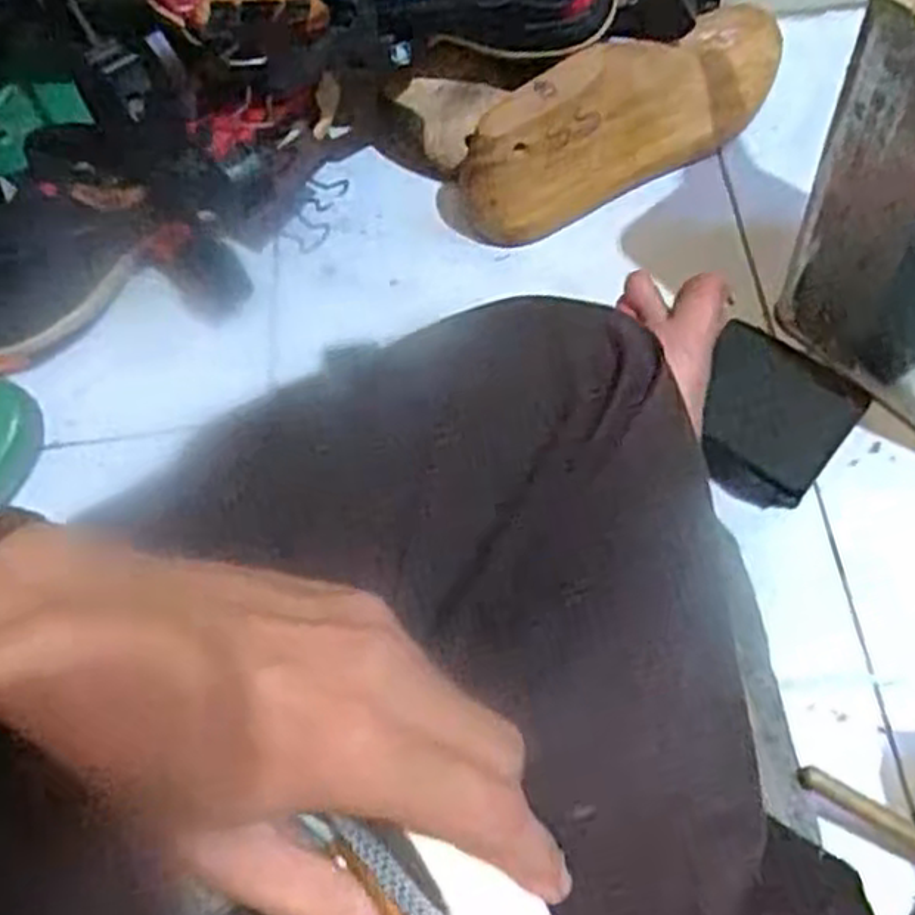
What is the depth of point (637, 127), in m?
0.588
